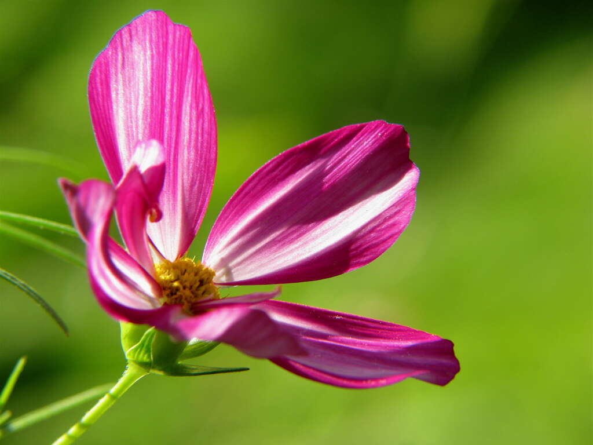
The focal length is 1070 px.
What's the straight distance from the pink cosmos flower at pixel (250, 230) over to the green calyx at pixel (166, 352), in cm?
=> Around 3.2 cm
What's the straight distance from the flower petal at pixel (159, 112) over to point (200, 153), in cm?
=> Around 1.0 cm
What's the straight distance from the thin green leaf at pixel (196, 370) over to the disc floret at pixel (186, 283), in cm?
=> Around 1.8 cm
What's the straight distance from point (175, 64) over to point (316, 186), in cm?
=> Around 3.0 cm
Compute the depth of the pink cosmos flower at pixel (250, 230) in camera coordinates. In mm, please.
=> Around 179 mm
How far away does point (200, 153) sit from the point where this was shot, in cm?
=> Around 17.7 cm
